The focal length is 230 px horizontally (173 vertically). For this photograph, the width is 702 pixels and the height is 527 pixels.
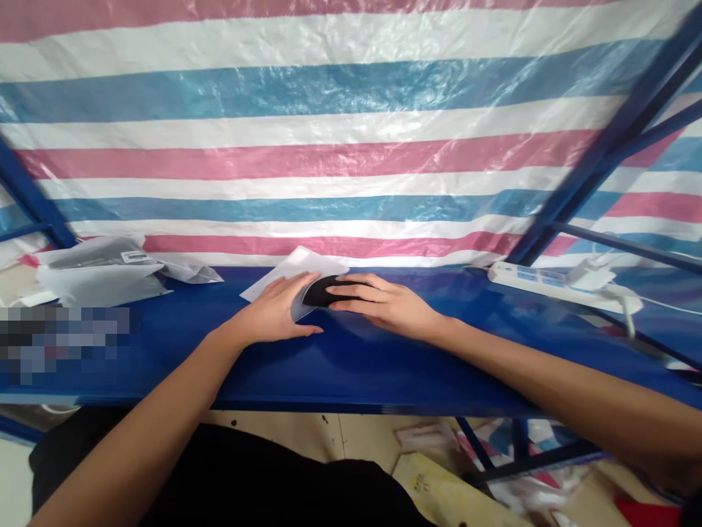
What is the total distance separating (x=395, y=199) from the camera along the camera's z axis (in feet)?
1.839

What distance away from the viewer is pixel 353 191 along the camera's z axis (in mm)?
513

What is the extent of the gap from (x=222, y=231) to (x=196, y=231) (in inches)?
2.72

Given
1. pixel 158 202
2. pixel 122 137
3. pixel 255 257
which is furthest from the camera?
pixel 255 257

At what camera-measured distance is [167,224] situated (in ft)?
1.623

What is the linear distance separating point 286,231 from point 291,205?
0.312 feet

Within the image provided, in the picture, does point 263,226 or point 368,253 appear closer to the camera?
point 263,226

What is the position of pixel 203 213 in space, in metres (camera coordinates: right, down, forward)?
(-0.356, -0.163, 0.491)

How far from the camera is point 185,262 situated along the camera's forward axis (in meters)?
0.422

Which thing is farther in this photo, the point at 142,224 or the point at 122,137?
the point at 142,224

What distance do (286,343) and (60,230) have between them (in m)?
0.641

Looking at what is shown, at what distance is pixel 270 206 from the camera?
0.499 m

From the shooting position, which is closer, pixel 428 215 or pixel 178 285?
pixel 178 285

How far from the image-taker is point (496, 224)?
654mm

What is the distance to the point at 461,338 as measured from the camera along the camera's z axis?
0.347 metres

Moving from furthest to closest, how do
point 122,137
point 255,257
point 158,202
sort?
point 255,257 → point 158,202 → point 122,137

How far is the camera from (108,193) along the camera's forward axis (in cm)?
41.1

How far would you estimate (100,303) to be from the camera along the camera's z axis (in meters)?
0.336

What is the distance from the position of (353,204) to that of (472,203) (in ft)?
0.803

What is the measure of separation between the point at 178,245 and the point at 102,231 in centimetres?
18.8

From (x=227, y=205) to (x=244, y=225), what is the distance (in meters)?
0.078

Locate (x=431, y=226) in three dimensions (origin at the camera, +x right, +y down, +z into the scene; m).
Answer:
(0.176, -0.113, 0.593)

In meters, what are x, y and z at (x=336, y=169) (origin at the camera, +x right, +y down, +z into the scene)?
(-0.031, -0.255, 0.477)
